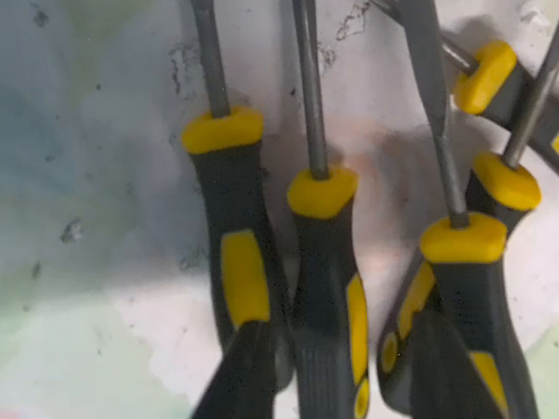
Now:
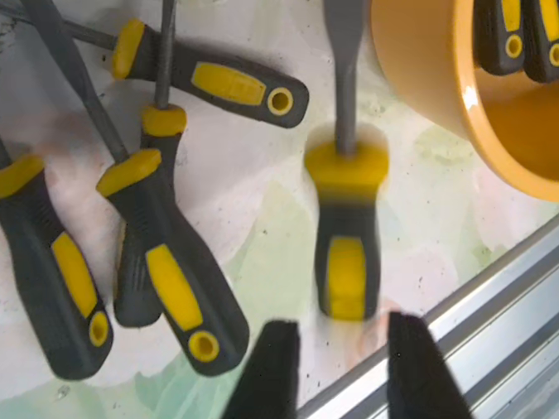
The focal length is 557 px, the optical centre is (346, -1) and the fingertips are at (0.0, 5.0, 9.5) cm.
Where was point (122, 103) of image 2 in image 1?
[458, 141]
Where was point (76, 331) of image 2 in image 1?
[343, 398]
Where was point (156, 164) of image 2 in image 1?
[502, 245]
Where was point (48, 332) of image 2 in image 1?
[314, 387]
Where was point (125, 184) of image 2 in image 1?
[465, 259]
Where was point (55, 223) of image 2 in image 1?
[351, 260]
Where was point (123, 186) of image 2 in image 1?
[462, 261]
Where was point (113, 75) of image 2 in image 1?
[460, 105]
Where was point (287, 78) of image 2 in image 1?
out of view
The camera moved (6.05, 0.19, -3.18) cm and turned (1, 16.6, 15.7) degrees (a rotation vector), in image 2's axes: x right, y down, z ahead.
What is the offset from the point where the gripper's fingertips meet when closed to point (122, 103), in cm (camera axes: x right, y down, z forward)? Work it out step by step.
Match in image 1: (458, 141)
Lens distortion: small
Corrected for the turn = (458, 141) rotated by (-1, -16.6, -15.7) degrees = (332, 135)
Shift in x = 332 - 122 = 210 px
Pixels from centre = 332 - 346 = -14 px
Depth = (focal length * move right - pixels from centre * move ahead) / shift = (557 * 6.05 - (-14) * (-3.18)) / 210 = (3369.85 - 44.52) / 210 = 3325.33 / 210 = 15.8 cm
Right of the camera ≈ -6.4 cm
Down from the camera ≈ 2.8 cm
Offset = (right, down, depth) - fingertips = (-6.4, 2.8, 15.8) - (0.0, 5.0, 9.5) = (-6.4, -2.2, 6.3) cm
Between the fingers? no
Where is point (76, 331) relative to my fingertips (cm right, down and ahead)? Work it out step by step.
Match in image 1: (343, 398)
Lens distortion: small
Corrected for the turn = (343, 398) rotated by (-1, -16.6, -15.7) degrees = (293, 427)
Shift in x = 293 - 76 = 217 px
Pixels from centre = 293 - 346 = -53 px
Depth = (focal length * move right - pixels from centre * move ahead) / shift = (557 * 6.05 - (-53) * (-3.18)) / 217 = (3369.85 - 168.54) / 217 = 3201.31 / 217 = 14.8 cm
Right of the camera ≈ -7.1 cm
Down from the camera ≈ 8.3 cm
Offset = (right, down, depth) - fingertips = (-7.1, 8.3, 14.8) - (0.0, 5.0, 9.5) = (-7.1, 3.3, 5.3) cm
Between the fingers? no
